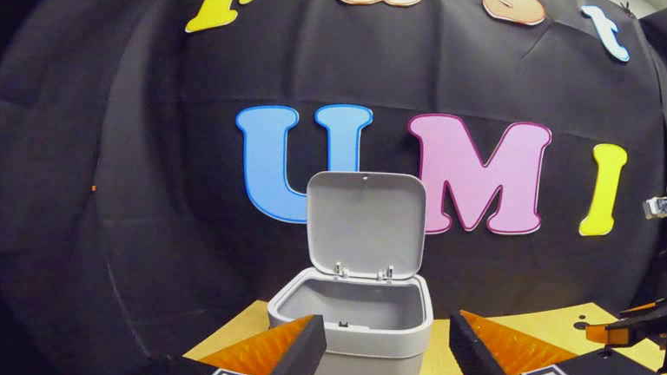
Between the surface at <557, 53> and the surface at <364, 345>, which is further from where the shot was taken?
The surface at <557, 53> is the more distant one.

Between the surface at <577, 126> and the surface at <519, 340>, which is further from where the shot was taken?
The surface at <577, 126> is the more distant one.

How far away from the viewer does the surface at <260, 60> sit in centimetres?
Looks like 62.3 cm.

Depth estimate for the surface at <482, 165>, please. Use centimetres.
The surface at <482, 165> sits about 56.7 cm away.

